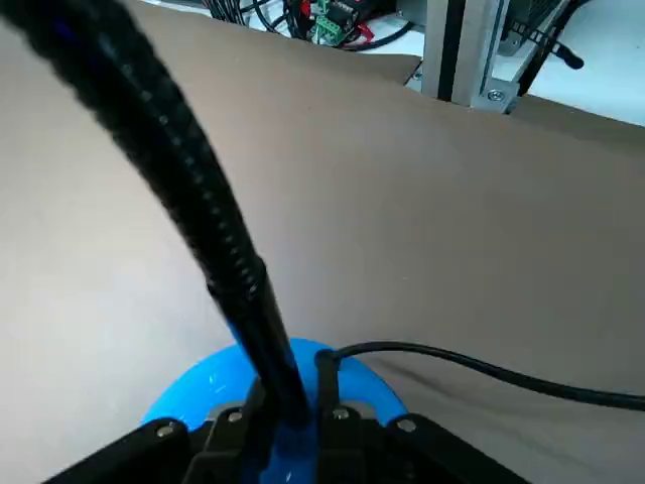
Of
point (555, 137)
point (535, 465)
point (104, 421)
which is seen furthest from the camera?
point (555, 137)

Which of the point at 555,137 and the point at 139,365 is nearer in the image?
the point at 139,365

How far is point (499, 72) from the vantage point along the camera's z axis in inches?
12.25

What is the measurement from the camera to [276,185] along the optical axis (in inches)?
10.75

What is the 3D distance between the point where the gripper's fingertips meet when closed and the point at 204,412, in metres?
0.04

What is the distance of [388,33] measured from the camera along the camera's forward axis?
377 mm

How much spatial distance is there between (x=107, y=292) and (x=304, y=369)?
150 millimetres

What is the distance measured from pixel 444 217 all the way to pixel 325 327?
0.10m

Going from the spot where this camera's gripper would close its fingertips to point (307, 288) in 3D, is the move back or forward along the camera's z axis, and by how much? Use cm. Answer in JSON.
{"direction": "forward", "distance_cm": 7.0}

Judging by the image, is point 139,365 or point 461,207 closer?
point 139,365

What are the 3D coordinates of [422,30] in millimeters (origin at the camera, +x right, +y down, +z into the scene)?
(95, -205, 372)

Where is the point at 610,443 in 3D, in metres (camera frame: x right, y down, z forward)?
(0.122, 0.085, 0.166)

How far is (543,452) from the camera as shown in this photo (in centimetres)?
16.7

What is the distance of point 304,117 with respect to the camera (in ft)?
1.01

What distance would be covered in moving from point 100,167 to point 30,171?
0.06 m

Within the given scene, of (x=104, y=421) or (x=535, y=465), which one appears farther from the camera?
(x=104, y=421)

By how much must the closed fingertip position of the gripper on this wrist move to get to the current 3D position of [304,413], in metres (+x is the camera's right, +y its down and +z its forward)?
(0.002, 0.004, -0.021)

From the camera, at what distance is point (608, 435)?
16.7 cm

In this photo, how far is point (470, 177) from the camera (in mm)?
252

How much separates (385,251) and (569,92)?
0.20 meters

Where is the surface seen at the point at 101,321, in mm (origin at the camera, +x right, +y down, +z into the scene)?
(-134, 47, 233)

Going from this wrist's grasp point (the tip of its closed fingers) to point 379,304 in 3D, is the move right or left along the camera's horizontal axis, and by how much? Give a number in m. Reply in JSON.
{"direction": "right", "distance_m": 0.039}

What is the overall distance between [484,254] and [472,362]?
71 mm

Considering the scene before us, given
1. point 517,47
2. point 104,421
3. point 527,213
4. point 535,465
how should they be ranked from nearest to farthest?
1. point 535,465
2. point 104,421
3. point 527,213
4. point 517,47

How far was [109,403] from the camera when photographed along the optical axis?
205 mm

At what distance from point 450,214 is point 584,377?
0.11 metres

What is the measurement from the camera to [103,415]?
20.2 centimetres
